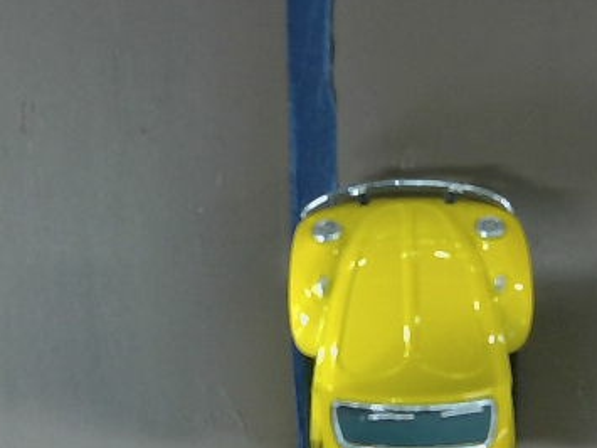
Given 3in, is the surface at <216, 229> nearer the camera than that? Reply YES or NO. NO
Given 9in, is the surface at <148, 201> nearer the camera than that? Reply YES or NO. YES
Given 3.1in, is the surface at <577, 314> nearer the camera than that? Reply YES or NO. NO
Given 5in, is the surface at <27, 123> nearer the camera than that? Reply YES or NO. NO
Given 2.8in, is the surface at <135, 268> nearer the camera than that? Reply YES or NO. NO
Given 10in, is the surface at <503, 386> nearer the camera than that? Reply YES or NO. YES
